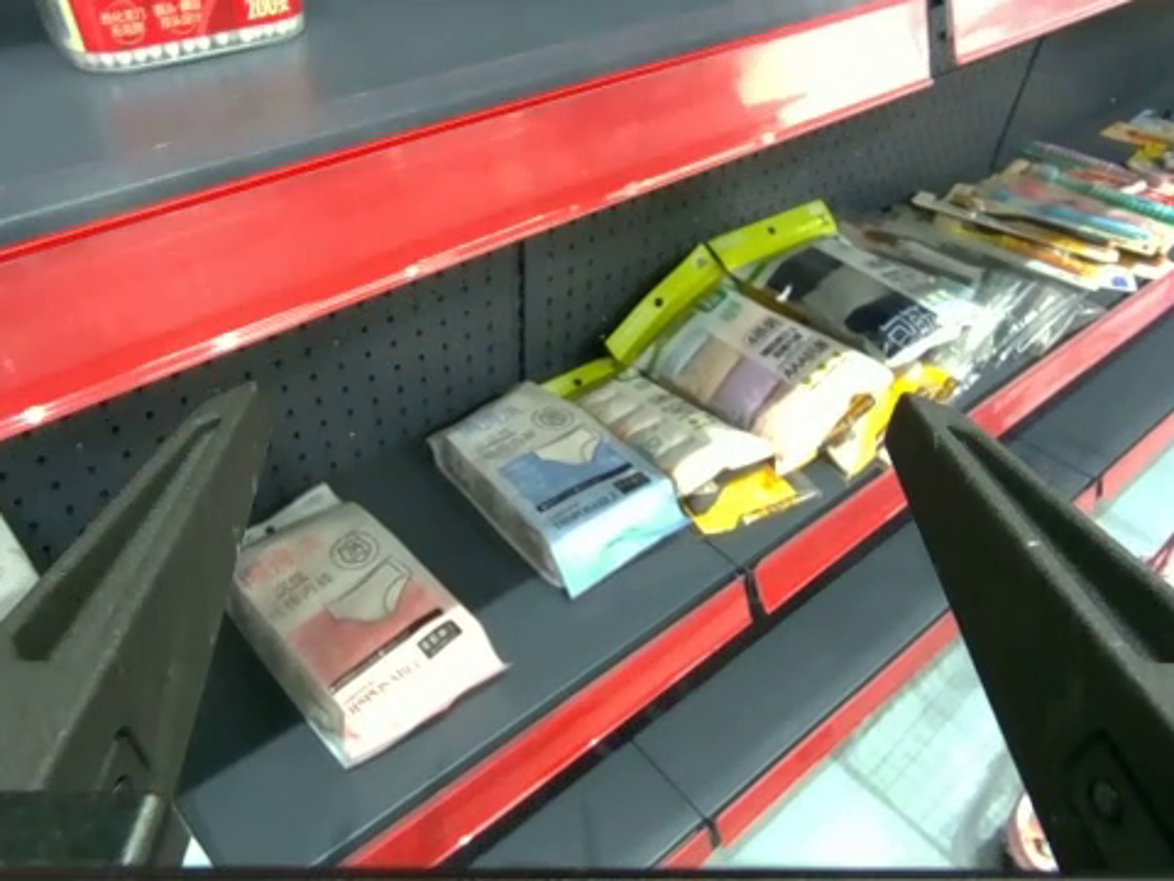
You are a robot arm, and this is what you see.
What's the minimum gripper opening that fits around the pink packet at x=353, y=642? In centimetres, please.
About 13.0 cm across.
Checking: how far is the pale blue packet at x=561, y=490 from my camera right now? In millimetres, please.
About 652 mm.
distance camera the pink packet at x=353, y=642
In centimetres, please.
Around 56.6 cm.
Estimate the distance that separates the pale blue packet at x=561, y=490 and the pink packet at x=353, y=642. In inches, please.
~7.9 in
